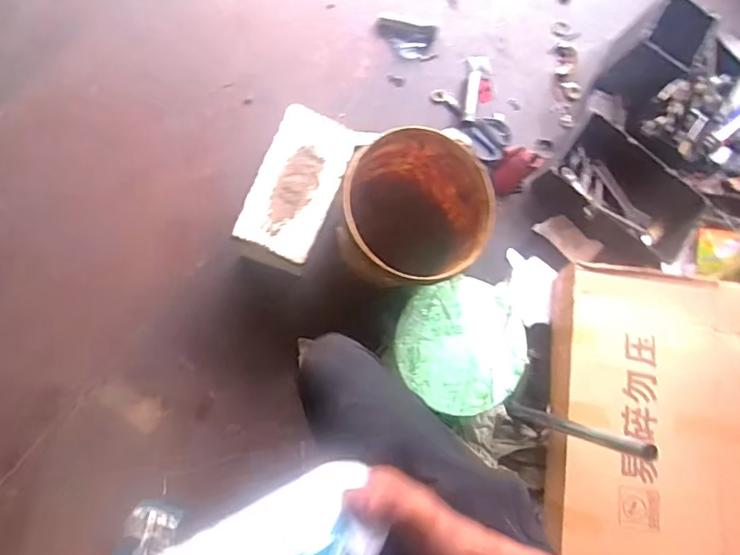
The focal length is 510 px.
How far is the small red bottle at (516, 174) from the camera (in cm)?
135.7
